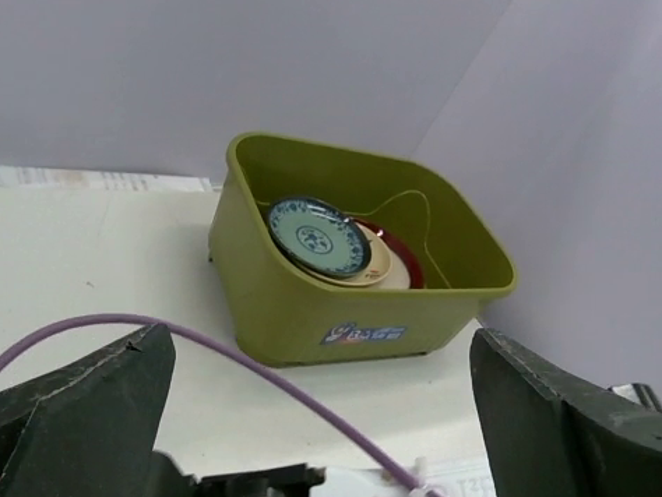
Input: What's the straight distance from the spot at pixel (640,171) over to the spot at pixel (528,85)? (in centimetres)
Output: around 23.6 cm
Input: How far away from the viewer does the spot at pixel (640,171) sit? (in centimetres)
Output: around 77.8 cm
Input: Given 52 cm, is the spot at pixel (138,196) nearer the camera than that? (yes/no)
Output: no
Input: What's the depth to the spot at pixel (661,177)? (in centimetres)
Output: around 75.7 cm
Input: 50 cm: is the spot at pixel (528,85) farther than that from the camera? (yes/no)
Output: yes
